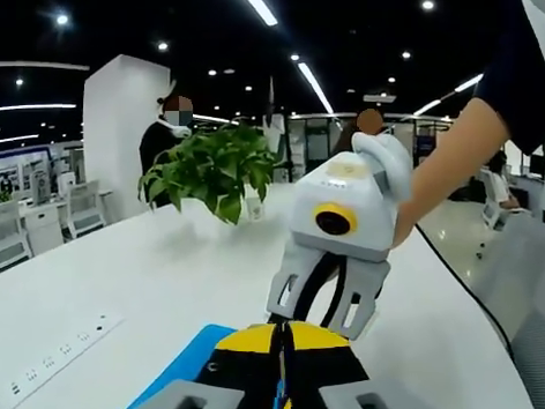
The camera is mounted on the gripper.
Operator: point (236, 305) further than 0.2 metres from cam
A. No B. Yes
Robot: B. Yes
